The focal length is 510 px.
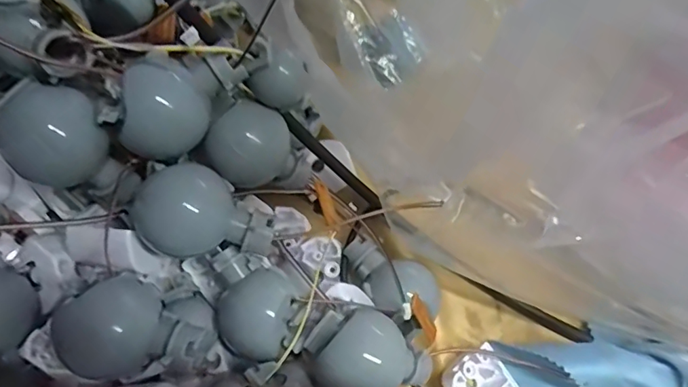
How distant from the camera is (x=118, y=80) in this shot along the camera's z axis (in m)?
0.183

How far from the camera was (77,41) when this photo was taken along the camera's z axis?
183mm

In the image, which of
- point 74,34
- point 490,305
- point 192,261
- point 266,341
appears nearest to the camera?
point 74,34

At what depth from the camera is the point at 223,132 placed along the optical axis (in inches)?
8.12

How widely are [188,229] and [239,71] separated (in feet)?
0.206

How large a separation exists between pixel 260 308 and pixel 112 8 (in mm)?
146

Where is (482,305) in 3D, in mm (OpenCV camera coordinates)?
(72, 59, 268)

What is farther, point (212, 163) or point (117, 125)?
point (212, 163)

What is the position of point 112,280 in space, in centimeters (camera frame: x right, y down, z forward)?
(-8.4, 3.1, 18.6)

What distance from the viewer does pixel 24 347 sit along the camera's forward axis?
0.626ft

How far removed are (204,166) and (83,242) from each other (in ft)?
0.183

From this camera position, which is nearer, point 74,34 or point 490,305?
point 74,34

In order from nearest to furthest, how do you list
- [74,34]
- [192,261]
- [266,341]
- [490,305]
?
[74,34]
[266,341]
[192,261]
[490,305]

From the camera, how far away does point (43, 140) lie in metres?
0.189

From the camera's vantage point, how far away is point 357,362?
0.636 feet

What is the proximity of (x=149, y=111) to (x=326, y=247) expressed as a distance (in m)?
0.114

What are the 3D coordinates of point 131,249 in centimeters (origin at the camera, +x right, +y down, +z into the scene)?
(-8.3, 2.2, 20.0)

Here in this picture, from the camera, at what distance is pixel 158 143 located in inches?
7.56

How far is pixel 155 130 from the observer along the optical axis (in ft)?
0.621

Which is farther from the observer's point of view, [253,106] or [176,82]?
[253,106]

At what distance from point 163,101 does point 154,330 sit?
0.083 metres

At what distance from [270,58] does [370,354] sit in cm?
12.1

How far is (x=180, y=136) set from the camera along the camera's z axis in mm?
195
